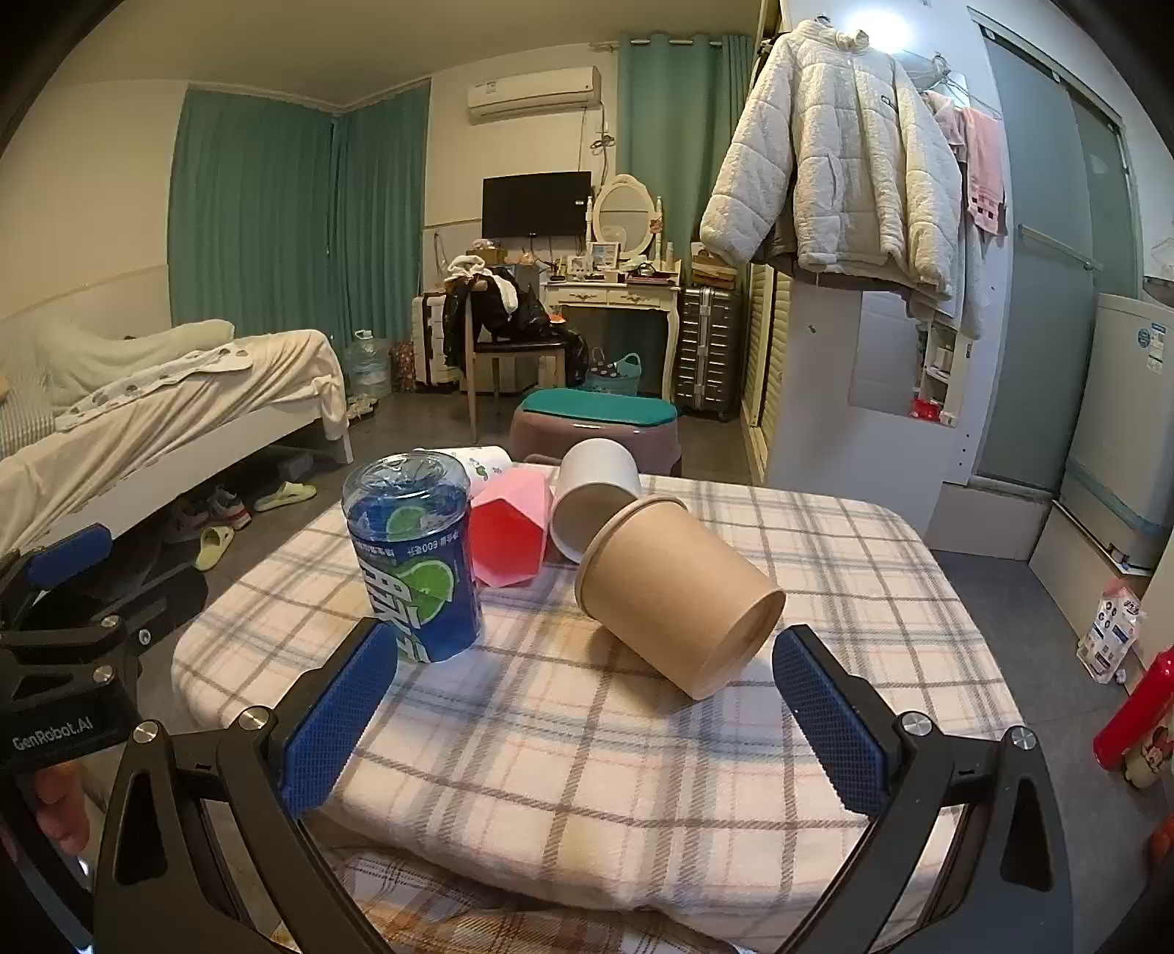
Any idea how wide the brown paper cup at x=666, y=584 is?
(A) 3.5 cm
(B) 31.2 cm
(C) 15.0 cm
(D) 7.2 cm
D
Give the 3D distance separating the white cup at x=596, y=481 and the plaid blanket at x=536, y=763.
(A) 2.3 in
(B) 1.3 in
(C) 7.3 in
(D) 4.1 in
C
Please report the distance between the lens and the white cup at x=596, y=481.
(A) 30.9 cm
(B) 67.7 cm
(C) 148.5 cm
A
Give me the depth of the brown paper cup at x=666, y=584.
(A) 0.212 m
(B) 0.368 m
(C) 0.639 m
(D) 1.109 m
A
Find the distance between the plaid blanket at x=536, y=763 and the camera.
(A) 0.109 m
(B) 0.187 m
B
